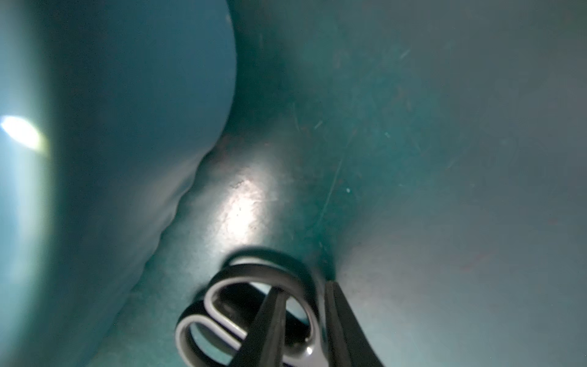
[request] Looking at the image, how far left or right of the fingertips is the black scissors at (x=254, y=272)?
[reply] Left by 18 mm.
